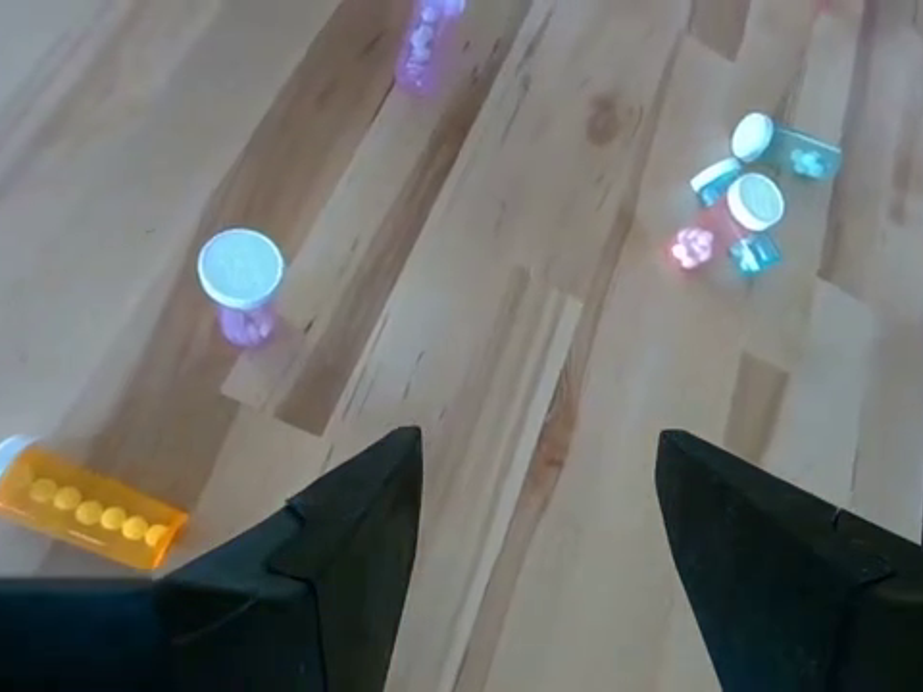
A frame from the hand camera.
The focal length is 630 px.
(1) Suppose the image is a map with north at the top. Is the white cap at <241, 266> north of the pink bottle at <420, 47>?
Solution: No
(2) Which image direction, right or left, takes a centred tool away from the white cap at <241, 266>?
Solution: Right
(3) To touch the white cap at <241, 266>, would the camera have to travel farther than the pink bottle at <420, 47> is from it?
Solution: No
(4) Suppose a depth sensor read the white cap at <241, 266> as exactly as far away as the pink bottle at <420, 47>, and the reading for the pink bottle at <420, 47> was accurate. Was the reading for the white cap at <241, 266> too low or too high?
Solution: Too high
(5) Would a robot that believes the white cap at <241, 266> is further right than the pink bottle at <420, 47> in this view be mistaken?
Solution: Yes
